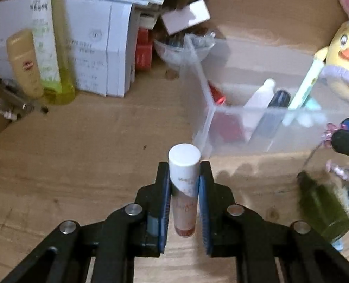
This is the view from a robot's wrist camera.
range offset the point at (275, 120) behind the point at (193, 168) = 4 inches
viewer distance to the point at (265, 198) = 8 inches
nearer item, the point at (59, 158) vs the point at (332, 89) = The point at (59, 158)
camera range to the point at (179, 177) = 4 inches
